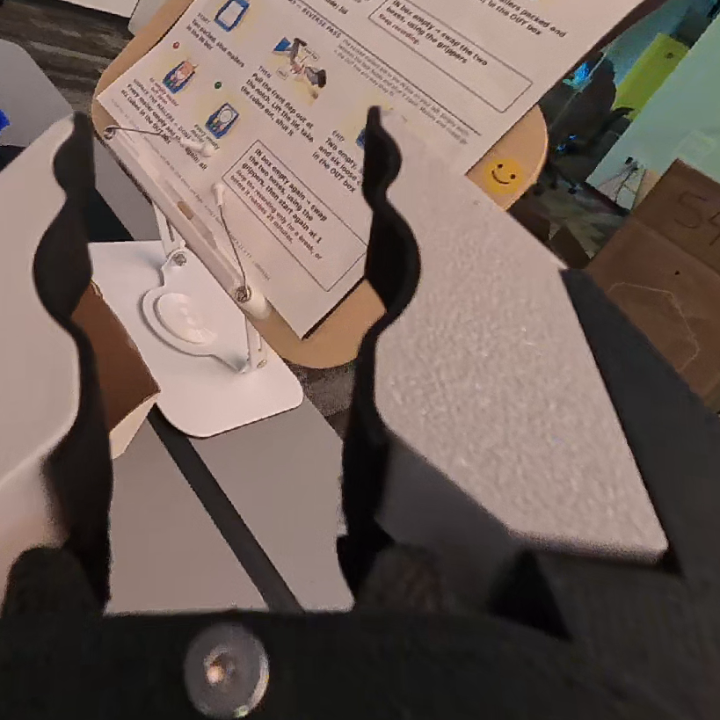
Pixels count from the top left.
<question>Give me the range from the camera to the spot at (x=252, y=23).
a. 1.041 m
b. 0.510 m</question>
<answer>b</answer>
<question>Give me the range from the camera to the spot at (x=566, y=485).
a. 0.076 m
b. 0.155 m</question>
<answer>a</answer>
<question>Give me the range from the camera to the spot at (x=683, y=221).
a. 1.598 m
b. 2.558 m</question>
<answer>b</answer>
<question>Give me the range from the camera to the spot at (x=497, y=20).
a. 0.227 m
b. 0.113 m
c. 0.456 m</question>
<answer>c</answer>
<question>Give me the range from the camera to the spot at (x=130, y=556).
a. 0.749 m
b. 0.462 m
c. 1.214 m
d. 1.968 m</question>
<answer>b</answer>
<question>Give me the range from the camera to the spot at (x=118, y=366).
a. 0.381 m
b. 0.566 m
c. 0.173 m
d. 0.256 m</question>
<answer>a</answer>
